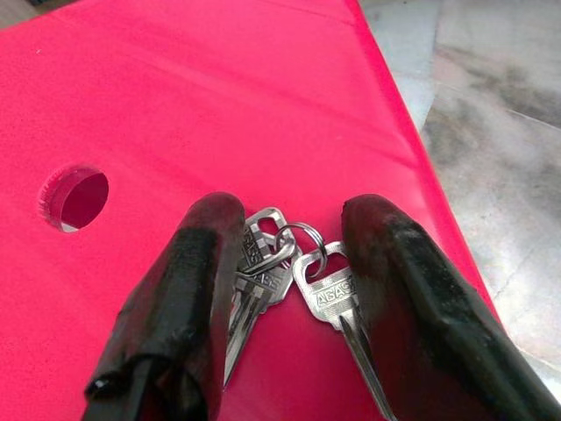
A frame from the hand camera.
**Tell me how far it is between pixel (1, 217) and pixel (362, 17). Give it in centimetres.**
17.0 centimetres

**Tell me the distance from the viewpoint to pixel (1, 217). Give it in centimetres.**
12.9 centimetres

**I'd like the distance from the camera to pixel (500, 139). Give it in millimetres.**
575 millimetres

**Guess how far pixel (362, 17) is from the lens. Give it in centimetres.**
15.9 centimetres

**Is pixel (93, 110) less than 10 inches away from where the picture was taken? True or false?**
True

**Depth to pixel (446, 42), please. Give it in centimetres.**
68.9 centimetres

